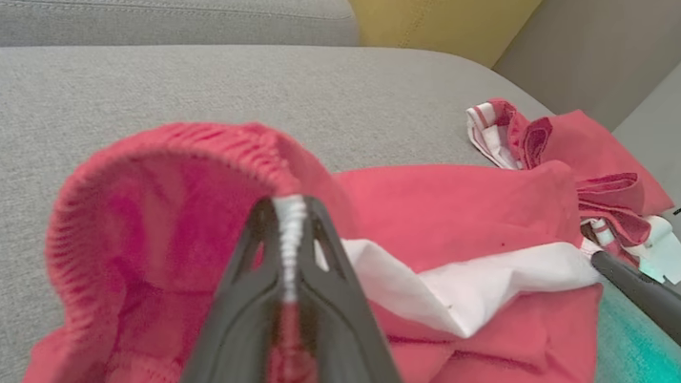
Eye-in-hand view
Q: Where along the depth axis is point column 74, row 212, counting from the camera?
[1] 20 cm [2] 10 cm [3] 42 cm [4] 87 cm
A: 2
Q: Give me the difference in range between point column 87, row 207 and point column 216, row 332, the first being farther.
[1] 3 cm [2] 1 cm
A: 1
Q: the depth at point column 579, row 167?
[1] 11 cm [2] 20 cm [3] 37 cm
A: 3
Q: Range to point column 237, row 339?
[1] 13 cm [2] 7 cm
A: 2
